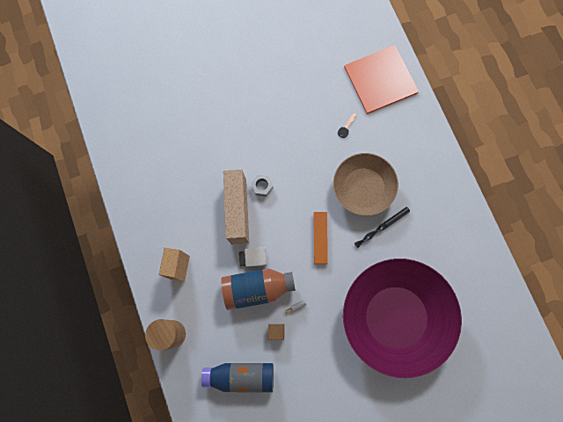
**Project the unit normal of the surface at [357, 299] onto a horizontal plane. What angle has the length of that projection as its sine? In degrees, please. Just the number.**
51

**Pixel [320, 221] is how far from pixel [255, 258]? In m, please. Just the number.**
0.12

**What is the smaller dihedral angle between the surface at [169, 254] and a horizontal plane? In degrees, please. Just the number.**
0

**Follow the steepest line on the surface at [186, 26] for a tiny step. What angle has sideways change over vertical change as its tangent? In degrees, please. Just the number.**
90

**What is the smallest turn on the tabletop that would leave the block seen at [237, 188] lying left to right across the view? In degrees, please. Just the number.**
87

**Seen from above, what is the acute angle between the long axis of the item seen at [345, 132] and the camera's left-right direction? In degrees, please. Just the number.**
57

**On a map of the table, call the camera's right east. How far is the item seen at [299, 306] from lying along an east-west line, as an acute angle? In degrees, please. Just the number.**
25

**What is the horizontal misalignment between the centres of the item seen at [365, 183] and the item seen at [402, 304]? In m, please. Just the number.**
0.22

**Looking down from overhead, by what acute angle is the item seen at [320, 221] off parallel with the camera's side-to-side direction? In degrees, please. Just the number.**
90

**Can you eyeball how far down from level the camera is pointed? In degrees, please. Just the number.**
77

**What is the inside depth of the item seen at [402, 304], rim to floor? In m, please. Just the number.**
0.05

